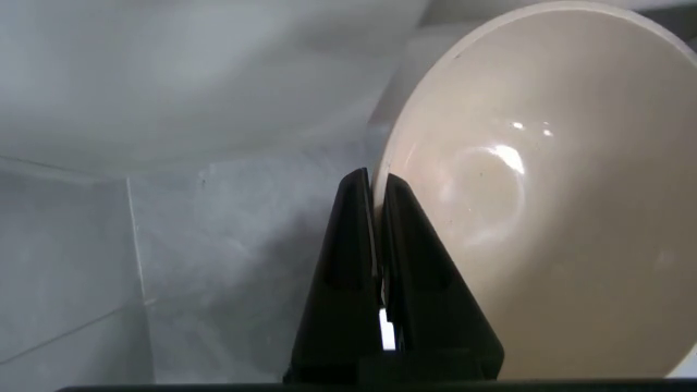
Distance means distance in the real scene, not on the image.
Distance between pixel column 245, row 353 and pixel column 549, row 172 please
Answer in a sentence. Pixel column 245, row 353 and pixel column 549, row 172 are 65.6 cm apart.
If I'm looking through this camera, how far away is pixel column 269, row 209? Answer in a sentence. From the lens, pixel column 269, row 209 is about 68.5 cm away.
What's the 3D distance pixel column 19, row 342 to pixel column 269, row 209? Answer in a sentence. Pixel column 269, row 209 lies at a distance from pixel column 19, row 342 of about 39.1 cm.
How do pixel column 245, row 353 and pixel column 545, row 267 compare, which is closer to the camera? Answer in a sentence. Of pixel column 545, row 267 and pixel column 245, row 353, the one nearer the lens is pixel column 545, row 267.
Depth of pixel column 19, row 342 from the viewer? Answer in a sentence. Seen from the camera, pixel column 19, row 342 lies at a depth of 38.8 cm.
What's the depth of pixel column 509, row 161 in this frame? Answer in a sentence. The estimated depth of pixel column 509, row 161 from the camera is 16.4 cm.
